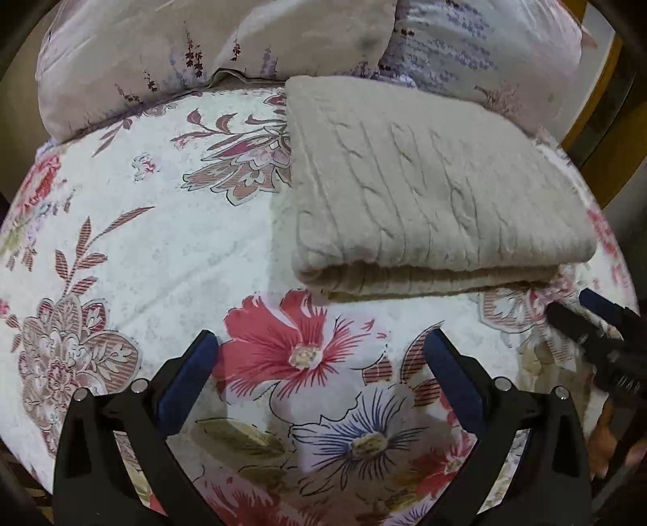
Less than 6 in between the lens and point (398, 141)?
yes
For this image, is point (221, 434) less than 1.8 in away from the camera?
no
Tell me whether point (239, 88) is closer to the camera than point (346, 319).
no
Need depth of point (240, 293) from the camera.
4.3 in
